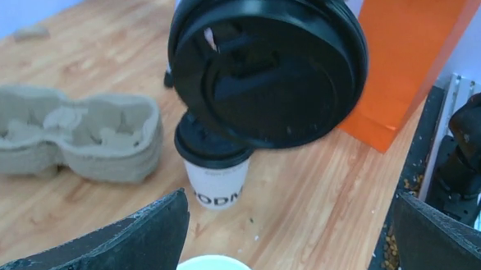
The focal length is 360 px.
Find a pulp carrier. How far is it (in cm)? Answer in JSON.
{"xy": [54, 134], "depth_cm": 39.0}
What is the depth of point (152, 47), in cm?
65.1
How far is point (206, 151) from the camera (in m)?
0.36
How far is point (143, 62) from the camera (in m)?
0.62
